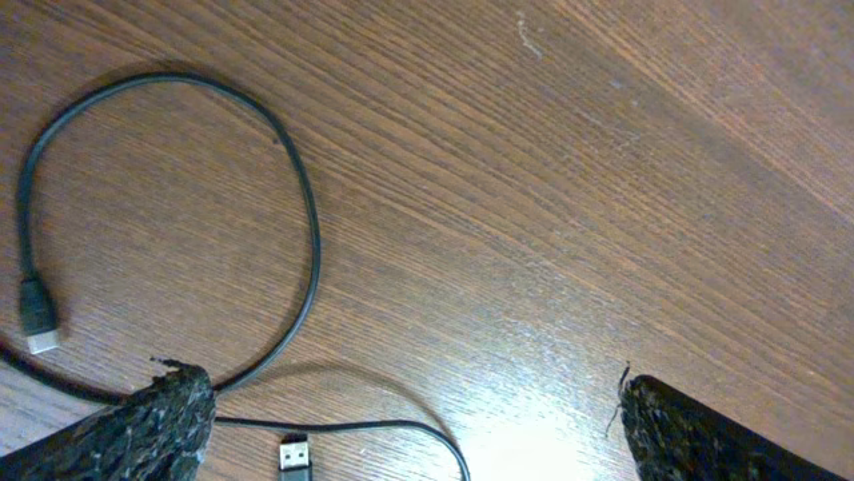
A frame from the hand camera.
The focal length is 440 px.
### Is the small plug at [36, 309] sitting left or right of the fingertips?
Should be left.

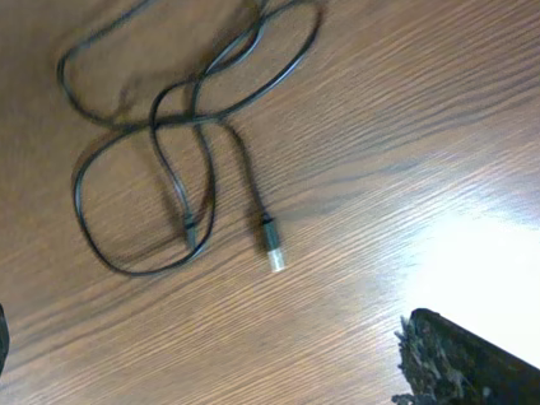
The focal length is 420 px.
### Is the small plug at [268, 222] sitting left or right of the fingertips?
Should be right.

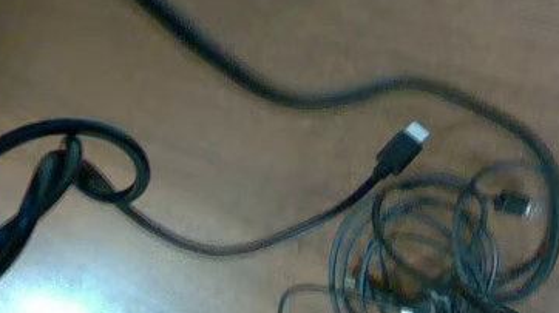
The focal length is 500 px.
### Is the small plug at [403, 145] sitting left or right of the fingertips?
Should be right.

